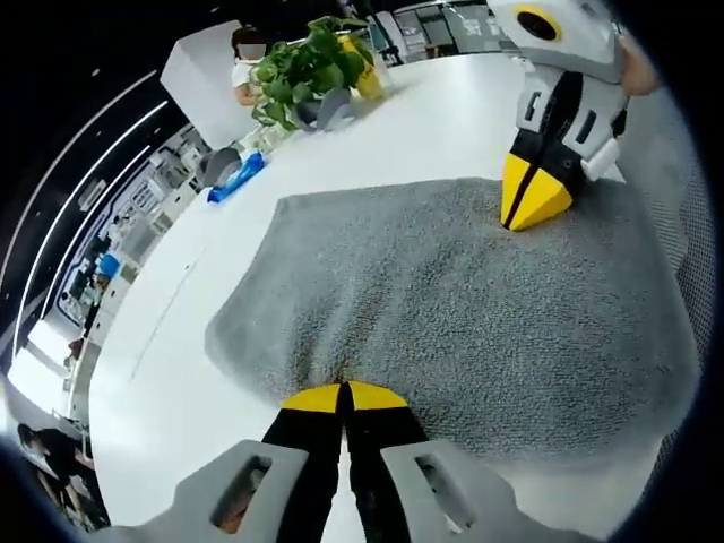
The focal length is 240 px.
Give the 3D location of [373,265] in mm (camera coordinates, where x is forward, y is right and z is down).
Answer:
(150, 14, -6)

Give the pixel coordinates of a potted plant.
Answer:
(303, 70)

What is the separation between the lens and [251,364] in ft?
0.487

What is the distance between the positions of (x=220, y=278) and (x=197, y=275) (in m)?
0.083

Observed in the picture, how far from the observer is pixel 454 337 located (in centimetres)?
10.6

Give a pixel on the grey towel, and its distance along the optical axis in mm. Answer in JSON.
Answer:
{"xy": [451, 304], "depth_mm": 115}

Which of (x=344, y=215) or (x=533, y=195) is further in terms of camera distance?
(x=344, y=215)

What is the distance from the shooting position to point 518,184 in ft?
0.380

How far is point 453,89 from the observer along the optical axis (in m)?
0.377

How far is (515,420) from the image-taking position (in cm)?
7.1

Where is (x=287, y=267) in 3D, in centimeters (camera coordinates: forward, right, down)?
(18.9, -5.2, -0.6)

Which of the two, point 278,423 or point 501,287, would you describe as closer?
point 278,423

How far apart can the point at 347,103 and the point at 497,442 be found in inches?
22.73

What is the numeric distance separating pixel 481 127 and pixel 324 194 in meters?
0.227

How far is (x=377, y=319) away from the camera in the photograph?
129 mm

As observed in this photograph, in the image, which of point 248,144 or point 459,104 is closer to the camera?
point 459,104

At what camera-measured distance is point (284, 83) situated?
16.67 inches

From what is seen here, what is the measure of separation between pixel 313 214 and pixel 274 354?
0.441 feet

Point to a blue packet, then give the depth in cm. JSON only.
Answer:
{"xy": [235, 177], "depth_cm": 48.9}

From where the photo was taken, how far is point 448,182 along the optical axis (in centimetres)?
16.9

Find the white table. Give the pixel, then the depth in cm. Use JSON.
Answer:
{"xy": [451, 125], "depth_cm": 26.5}
